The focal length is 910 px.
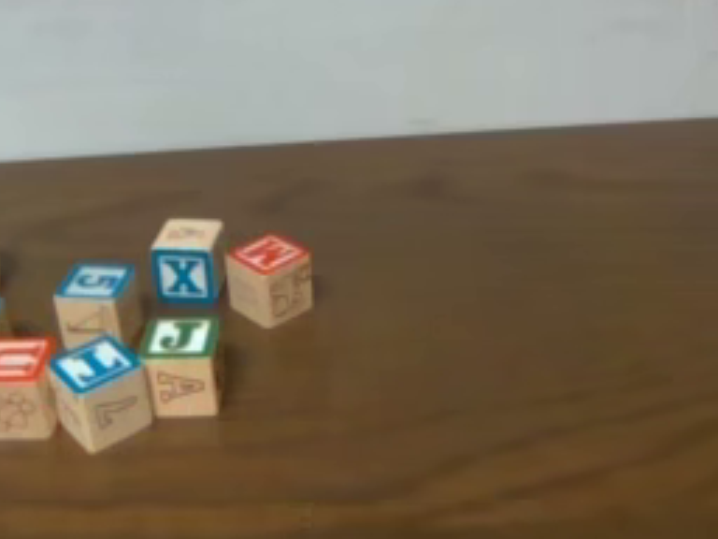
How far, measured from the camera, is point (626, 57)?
0.611 m

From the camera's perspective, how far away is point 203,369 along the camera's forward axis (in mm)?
360

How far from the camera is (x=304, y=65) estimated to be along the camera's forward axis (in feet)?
1.950

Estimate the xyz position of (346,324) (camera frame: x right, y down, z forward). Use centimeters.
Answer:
(-0.7, 2.6, 43.2)

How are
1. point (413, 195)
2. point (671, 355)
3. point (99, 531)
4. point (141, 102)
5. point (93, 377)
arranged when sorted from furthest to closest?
point (141, 102) > point (413, 195) > point (671, 355) > point (93, 377) > point (99, 531)

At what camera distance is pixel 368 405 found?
38.0 centimetres

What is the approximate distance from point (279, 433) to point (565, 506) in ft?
0.373

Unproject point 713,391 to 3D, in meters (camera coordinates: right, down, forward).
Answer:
(0.145, 0.050, 0.382)

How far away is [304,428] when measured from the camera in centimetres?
36.8

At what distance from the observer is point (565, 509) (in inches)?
12.89

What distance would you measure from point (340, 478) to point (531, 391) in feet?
0.307

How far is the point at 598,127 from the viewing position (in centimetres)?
62.2

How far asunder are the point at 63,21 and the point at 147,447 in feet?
1.060

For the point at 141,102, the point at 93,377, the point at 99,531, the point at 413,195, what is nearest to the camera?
the point at 99,531

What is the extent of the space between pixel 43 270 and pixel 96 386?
16.1 centimetres

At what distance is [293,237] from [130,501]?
0.205 meters

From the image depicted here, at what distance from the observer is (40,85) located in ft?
1.919

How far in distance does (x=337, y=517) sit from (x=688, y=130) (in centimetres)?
40.4

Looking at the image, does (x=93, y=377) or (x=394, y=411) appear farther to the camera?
(x=394, y=411)

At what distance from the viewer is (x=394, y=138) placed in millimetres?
617

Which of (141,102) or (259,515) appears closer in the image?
(259,515)

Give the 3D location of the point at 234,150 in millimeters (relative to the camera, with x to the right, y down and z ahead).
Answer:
(-85, -80, 613)

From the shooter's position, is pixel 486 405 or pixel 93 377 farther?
pixel 486 405
